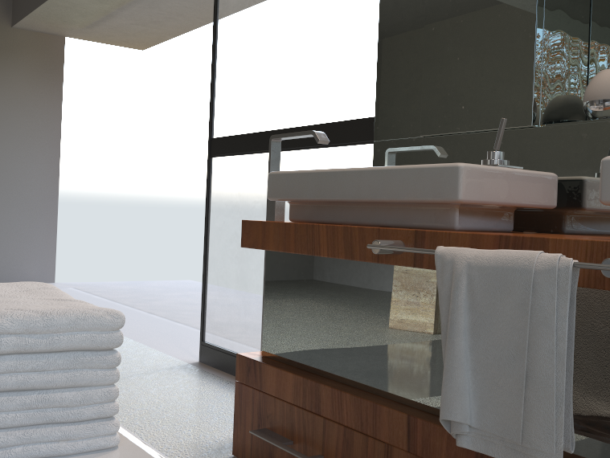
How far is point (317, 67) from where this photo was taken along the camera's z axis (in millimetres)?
5202

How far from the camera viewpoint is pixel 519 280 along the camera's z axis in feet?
4.06

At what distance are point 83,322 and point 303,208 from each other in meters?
1.45

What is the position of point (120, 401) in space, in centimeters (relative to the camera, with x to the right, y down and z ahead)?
(-70, 65, 267)

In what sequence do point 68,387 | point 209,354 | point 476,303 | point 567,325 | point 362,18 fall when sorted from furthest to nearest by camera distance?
point 362,18 → point 209,354 → point 476,303 → point 567,325 → point 68,387

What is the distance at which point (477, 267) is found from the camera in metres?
1.31

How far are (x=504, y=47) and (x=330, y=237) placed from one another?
2.32 feet

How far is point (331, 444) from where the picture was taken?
1772 millimetres

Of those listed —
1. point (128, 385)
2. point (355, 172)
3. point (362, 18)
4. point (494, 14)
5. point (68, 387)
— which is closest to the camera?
point (68, 387)

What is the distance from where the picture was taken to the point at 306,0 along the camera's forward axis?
532 centimetres

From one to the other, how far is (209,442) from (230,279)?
138 inches

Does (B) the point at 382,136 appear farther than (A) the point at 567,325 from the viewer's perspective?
Yes

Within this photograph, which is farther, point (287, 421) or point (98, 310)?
point (287, 421)

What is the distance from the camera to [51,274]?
6.59 metres

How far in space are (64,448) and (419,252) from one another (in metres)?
0.94

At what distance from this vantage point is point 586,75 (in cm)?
199

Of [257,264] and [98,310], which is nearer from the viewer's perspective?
[98,310]

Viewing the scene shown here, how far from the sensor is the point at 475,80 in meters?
2.01

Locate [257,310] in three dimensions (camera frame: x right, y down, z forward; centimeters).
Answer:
(-63, 107, 938)

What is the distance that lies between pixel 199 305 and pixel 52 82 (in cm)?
270

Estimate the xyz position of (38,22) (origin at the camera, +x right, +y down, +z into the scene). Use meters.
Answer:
(-2.33, -1.80, 6.08)

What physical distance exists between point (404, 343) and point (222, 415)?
3.72ft

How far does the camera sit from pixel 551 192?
1730mm
